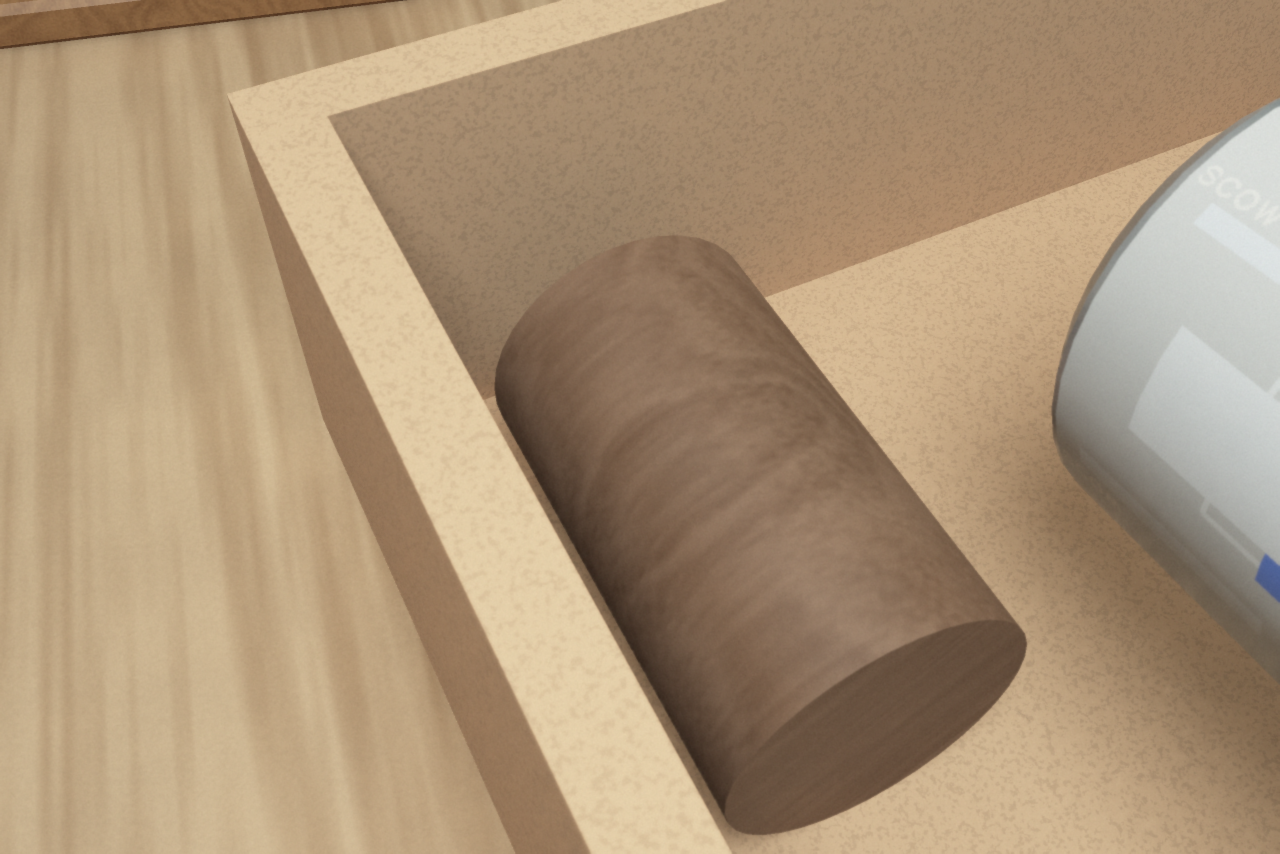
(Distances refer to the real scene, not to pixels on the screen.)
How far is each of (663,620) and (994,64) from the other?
133mm

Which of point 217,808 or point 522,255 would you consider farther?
point 522,255

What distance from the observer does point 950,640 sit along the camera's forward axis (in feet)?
0.556

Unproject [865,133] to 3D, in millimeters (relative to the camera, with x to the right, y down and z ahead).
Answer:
(42, -55, 247)

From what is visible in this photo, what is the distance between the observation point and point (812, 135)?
0.241 meters

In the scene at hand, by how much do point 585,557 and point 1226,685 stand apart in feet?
0.346

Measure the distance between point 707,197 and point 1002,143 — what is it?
6.9 centimetres

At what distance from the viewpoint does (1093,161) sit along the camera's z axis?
0.288 metres

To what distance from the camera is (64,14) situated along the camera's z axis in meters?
0.324

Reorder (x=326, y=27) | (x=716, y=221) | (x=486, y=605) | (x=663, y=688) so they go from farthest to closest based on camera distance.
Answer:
(x=326, y=27)
(x=716, y=221)
(x=663, y=688)
(x=486, y=605)

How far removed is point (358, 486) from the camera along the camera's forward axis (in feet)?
0.754

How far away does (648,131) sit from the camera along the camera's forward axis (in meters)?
0.222

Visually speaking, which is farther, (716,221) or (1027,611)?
(716,221)

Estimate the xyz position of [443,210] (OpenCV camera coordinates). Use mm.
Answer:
(-32, -35, 214)

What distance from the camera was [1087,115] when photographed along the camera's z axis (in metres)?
0.275

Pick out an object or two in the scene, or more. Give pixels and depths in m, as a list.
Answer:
- cylinder (749, 535): 0.176 m

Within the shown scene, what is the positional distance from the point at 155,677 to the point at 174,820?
26mm

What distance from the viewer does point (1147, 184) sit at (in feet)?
0.953
